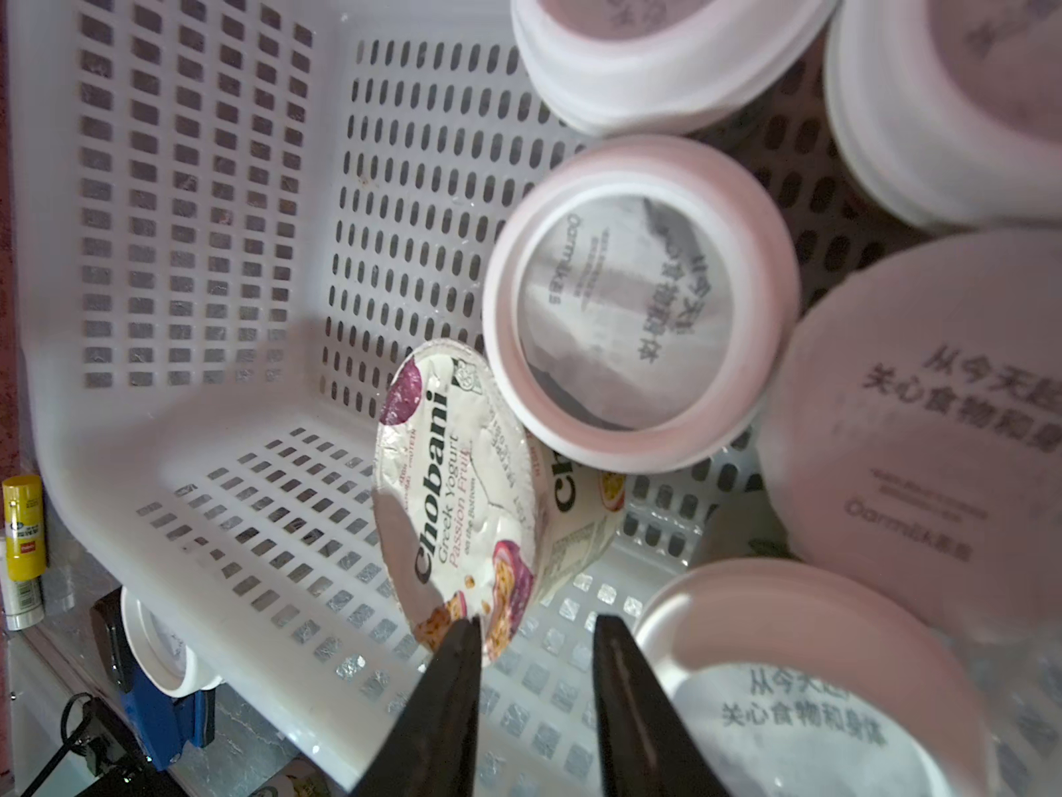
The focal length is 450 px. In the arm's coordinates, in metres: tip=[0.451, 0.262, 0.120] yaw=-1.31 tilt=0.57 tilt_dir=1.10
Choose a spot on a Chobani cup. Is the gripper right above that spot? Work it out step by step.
Chobani cup: pixel (496, 519)
Spot straight below the gripper: (609, 539)
Error right in the picture ≈ -0.023 m
Error up in the picture ≈ 0.014 m
Picture right, in the arm's axes = (cos(yaw), sin(yaw)) = (cos(-1.31), sin(-1.31)) = (0.258, -0.966)
Picture up, in the arm's axes = (-sin(yaw), cos(yaw)) = (0.966, 0.258)
Move = error right * picture right + error up * picture up = -0.023 * (0.258, -0.966) + 0.014 * (0.966, 0.258) = (0.008, 0.026) m
New position = tip + move = (0.451, 0.262) + (0.008, 0.026) = (0.459, 0.288) m
Length of the move = sqrt(0.008^2 + 0.026^2) = 0.027 m
Lined up (within 0.02 m)? 0.027 >= 0.02, so no
